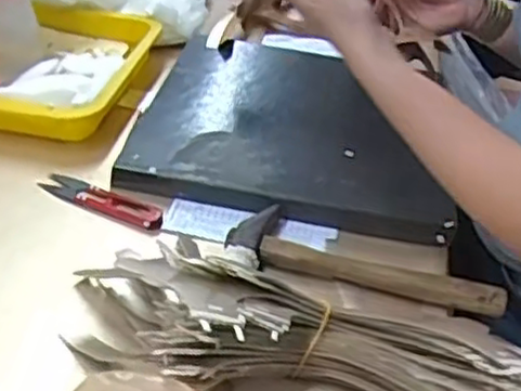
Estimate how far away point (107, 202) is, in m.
0.660
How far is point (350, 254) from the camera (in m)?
0.615
